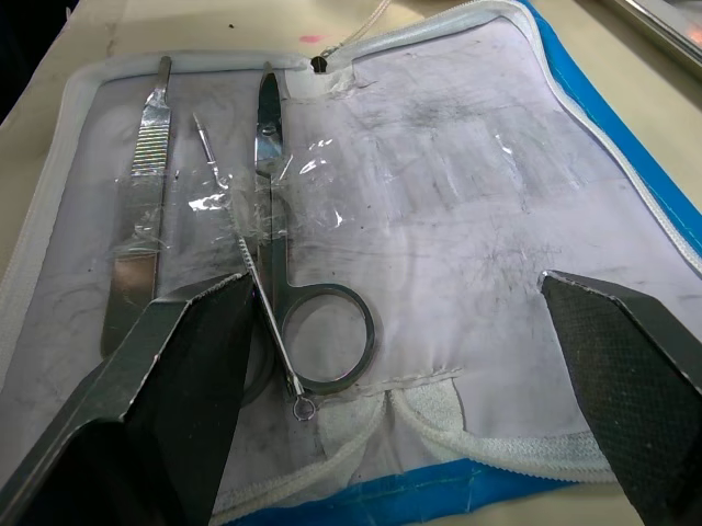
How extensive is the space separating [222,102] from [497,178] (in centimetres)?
10.0

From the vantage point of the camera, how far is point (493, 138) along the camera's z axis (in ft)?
0.465

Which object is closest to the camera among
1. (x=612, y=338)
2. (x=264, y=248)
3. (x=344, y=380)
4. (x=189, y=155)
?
(x=612, y=338)

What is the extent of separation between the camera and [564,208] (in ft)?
0.398

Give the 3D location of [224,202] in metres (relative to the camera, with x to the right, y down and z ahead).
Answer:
(-0.038, -0.016, 0.127)

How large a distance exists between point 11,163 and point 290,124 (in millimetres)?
94

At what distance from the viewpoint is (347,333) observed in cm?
10.2

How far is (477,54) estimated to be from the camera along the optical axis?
171 mm

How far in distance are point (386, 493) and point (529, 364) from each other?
0.135 feet

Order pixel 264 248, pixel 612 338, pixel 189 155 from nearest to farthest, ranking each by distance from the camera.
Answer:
pixel 612 338, pixel 264 248, pixel 189 155

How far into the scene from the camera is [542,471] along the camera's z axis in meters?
0.082

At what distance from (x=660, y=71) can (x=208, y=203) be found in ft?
0.562

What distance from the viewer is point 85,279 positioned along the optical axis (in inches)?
4.48

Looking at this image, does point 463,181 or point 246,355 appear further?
point 463,181

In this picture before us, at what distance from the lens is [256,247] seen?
0.115 meters

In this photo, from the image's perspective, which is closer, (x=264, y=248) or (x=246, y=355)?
(x=246, y=355)

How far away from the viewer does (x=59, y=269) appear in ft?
0.388

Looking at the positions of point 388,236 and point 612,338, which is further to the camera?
point 388,236

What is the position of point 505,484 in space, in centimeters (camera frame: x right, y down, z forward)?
(2.8, 4.3, 8.1)

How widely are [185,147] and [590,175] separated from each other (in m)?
0.127

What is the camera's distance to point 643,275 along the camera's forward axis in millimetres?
107

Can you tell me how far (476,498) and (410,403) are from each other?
0.069ft

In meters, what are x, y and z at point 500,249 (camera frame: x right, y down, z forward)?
(0.039, -0.002, 0.114)
